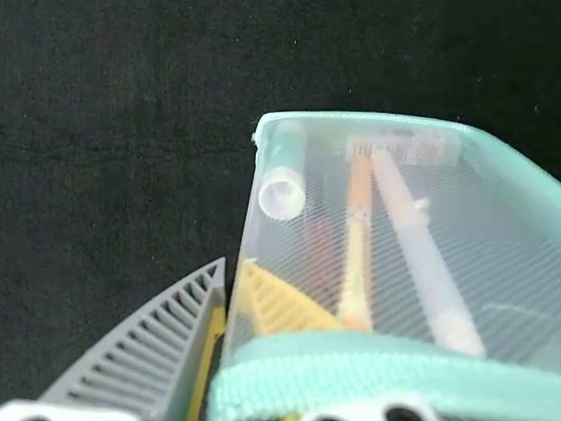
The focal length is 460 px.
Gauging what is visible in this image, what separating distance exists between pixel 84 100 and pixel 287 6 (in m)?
0.135

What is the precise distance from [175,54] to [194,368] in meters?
0.220

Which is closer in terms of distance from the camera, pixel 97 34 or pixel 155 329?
pixel 155 329

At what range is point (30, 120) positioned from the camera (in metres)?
0.272

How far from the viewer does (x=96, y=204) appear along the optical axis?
270 mm

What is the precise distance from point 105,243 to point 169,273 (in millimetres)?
43

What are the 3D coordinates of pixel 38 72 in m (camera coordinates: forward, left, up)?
(0.273, 0.148, 0.085)

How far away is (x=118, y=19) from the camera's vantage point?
27.3 centimetres

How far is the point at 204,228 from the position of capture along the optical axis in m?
0.269

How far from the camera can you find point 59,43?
0.897 feet

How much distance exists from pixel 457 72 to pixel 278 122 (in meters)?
0.109

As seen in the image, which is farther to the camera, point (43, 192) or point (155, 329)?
point (43, 192)

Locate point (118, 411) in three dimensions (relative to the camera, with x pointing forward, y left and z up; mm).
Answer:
(79, 28, -35)

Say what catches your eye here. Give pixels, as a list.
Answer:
- pouch [446,226]

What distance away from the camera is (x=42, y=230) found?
0.885 feet

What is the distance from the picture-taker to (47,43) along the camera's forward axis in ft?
0.897

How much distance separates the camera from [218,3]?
0.273 m
